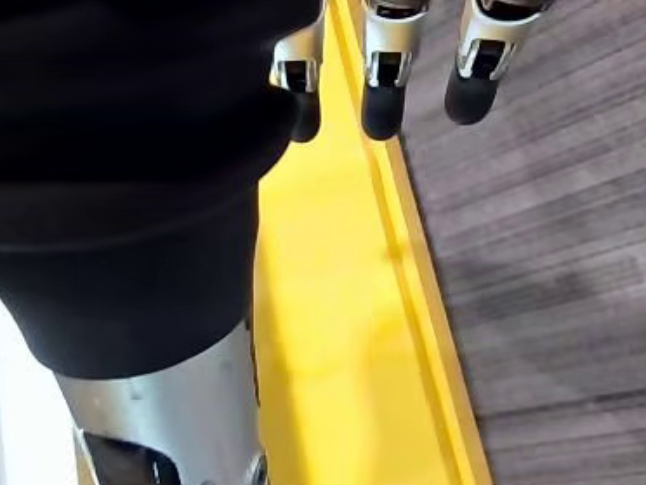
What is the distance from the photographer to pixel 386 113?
0.185 m

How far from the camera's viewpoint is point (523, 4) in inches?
5.03

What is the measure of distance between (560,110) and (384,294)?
33.0 centimetres

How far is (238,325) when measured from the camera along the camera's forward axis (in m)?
0.079

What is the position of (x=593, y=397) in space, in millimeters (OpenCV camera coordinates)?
(275, 158, 543)

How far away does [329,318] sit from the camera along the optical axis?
0.450 metres

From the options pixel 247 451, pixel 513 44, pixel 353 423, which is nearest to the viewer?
pixel 247 451

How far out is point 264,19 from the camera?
54 mm

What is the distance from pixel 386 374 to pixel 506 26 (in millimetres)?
326

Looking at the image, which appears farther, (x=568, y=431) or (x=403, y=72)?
(x=568, y=431)

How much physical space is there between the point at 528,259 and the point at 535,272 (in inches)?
0.60

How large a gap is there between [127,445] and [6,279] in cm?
3.4

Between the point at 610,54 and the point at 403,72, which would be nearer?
the point at 403,72

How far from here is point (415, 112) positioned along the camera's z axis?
0.677 m

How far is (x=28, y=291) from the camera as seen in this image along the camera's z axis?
60 millimetres

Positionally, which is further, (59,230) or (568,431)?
(568,431)

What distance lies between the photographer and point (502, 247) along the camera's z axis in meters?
0.605

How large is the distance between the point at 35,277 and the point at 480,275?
23.40 inches

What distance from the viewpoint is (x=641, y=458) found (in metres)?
0.518

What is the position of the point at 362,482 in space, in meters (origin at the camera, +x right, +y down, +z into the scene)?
(0.032, 0.191, 0.418)

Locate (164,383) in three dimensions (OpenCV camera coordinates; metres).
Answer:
(-0.023, 0.020, 0.074)

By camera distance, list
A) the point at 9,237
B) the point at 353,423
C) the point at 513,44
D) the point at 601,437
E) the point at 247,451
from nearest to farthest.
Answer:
the point at 9,237 → the point at 247,451 → the point at 513,44 → the point at 353,423 → the point at 601,437

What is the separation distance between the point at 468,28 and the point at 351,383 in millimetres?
335
